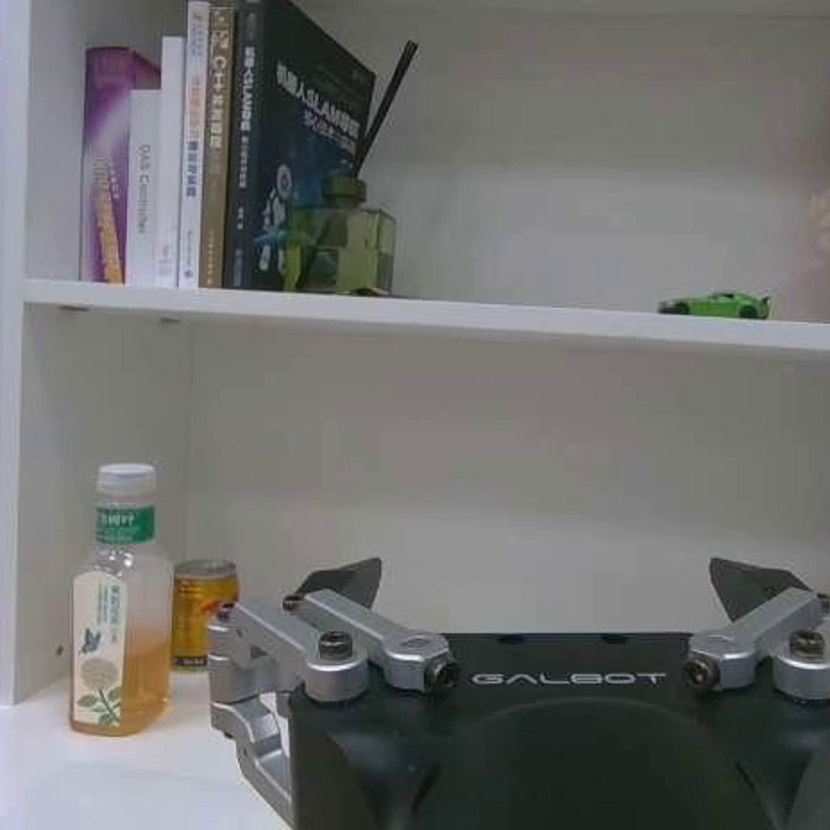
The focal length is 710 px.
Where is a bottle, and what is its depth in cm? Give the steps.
Pixel: (124, 584)
Endpoints: (119, 734), (124, 464)
Size in the image = sqrt((124 - 119)^2 + (734 - 464)^2) = 270 px
Real size ≈ 20.5 cm
Depth = focal length * real size / size in the image = 710 * 20.5 / 270 = 53.9 cm
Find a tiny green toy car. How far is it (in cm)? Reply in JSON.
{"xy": [728, 303], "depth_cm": 52.5}
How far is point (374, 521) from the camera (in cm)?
76.9
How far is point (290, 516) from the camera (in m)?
0.779
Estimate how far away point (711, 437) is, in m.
0.725
